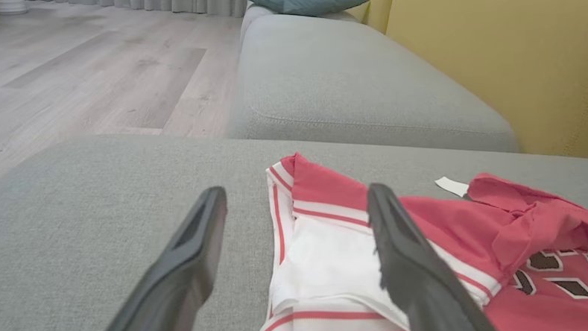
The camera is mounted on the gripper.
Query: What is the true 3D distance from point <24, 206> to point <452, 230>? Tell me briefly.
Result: The distance separating point <24, 206> and point <452, 230> is roughly 14.1 inches.
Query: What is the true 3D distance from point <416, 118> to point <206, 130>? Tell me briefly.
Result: The distance separating point <416, 118> and point <206, 130> is roughly 32.5 inches.
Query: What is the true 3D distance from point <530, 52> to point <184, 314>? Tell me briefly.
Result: The distance separating point <530, 52> and point <184, 314> is roughly 34.5 inches.
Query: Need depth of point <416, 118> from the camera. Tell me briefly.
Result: The distance from the camera to point <416, 118> is 26.3 inches.
